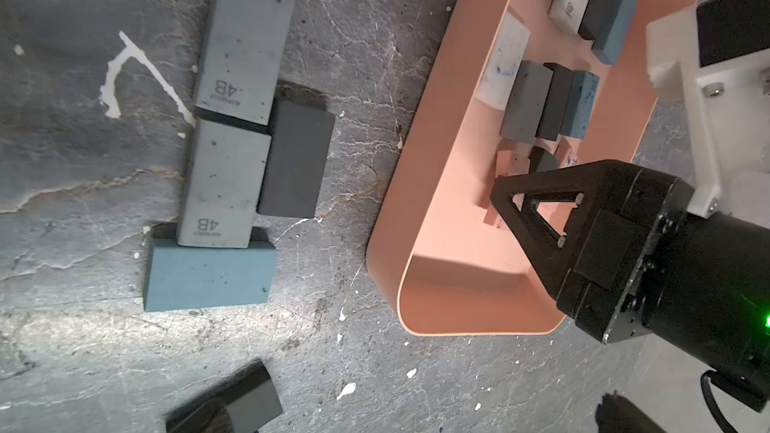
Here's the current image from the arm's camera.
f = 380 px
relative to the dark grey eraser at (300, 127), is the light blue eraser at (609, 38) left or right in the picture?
Right.
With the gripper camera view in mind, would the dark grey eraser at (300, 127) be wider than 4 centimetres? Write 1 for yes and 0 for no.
0
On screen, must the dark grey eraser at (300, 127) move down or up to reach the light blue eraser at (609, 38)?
Up.
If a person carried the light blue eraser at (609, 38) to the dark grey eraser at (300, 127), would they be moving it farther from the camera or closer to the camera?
Closer.
